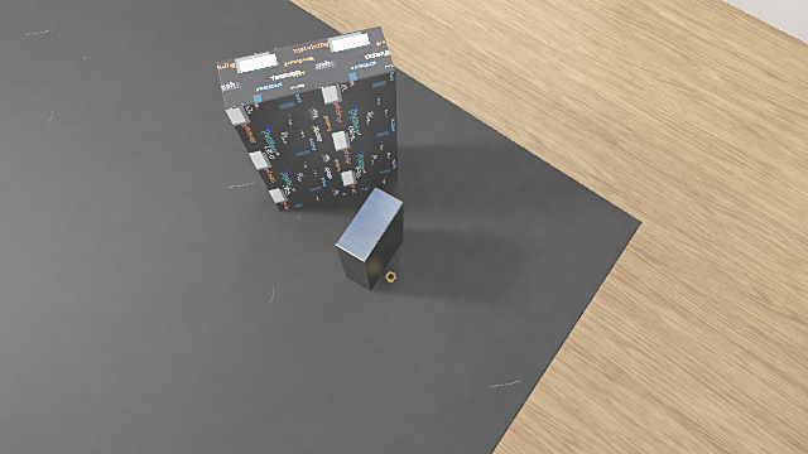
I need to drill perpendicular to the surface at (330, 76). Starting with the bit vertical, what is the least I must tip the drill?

0 deg

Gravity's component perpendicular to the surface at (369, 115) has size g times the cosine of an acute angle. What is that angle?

90 deg

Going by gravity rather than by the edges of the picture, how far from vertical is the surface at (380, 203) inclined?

90 deg

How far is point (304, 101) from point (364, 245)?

0.13 m

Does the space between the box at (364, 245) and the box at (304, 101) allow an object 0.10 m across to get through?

No

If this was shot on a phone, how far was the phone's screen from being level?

22 deg

